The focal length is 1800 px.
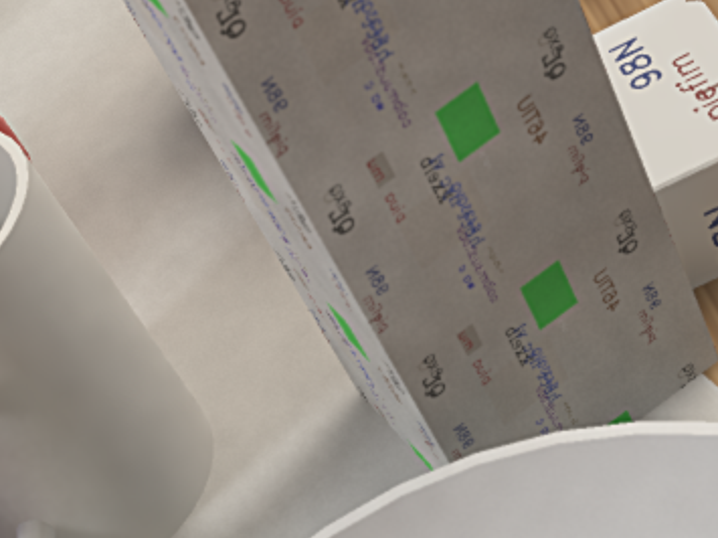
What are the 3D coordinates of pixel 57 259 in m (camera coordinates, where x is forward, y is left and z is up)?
(0.431, 0.073, 0.002)

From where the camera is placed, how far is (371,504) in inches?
14.80

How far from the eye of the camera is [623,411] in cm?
44.0

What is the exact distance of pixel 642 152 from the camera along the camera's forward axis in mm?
454

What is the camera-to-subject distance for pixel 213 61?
1.123 feet

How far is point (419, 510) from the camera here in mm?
377

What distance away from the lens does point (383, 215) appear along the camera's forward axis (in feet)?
1.228

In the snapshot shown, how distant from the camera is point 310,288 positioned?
43.4 centimetres

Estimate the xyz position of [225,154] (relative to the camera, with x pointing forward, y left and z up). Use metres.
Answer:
(0.412, 0.030, 0.026)

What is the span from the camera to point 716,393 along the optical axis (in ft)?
1.452

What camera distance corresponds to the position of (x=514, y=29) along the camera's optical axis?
36.8cm
